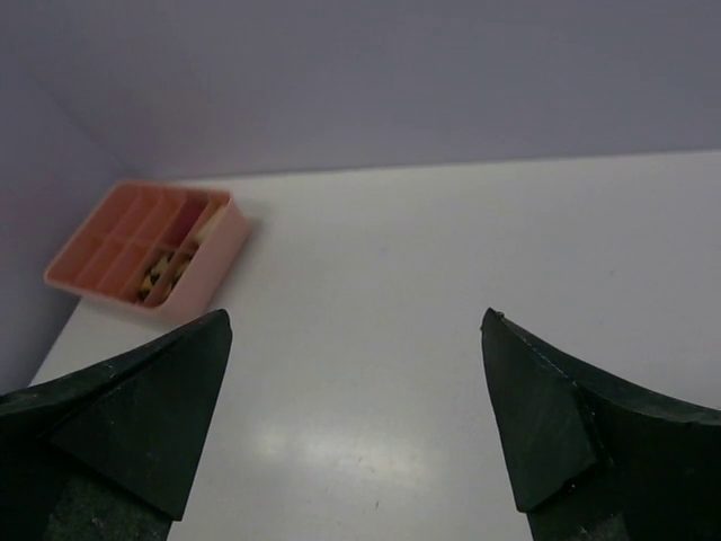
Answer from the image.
depth reading for pixel (564,161):
66.8 cm
depth reading for pixel (153,295):
67.5 cm
depth reading for the socks @ (161,265):
71.4 cm
depth reading for pixel (489,498):
45.7 cm
